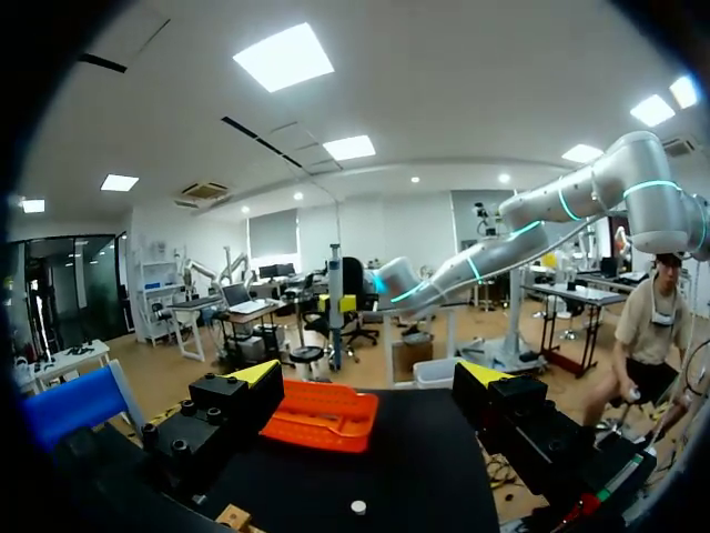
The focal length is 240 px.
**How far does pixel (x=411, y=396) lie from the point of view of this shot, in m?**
0.575m

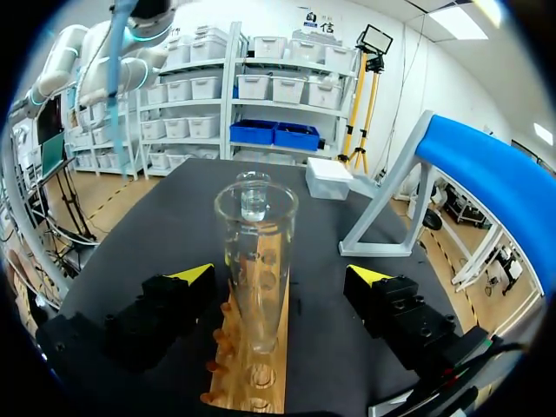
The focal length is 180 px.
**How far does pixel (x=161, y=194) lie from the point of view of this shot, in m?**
0.402m

